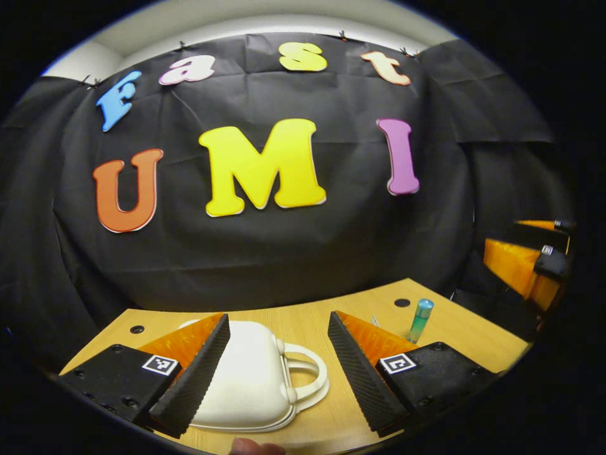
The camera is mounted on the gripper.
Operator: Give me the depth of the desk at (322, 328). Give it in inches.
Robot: 17.8 in
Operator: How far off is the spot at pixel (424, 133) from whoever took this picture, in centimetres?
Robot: 64.9 cm
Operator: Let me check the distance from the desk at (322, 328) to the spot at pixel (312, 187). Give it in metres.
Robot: 0.447 m
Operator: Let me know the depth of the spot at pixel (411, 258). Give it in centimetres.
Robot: 71.3 cm
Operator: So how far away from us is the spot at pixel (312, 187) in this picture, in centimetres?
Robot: 58.1 cm
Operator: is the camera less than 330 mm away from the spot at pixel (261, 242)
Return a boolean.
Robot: false
